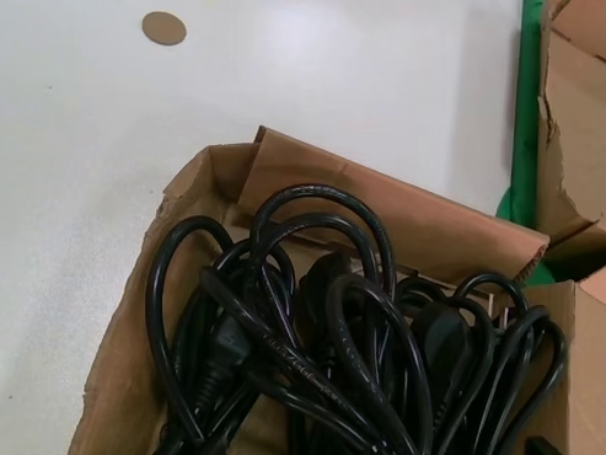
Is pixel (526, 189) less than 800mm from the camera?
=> yes
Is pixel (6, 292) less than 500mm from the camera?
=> yes
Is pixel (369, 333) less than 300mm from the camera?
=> yes
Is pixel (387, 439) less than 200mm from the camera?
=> yes
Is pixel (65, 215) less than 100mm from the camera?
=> no
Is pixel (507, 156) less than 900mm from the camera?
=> yes
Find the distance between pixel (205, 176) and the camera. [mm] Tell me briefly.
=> Maybe 243mm.
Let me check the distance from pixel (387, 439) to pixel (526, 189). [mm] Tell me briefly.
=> approx 243mm
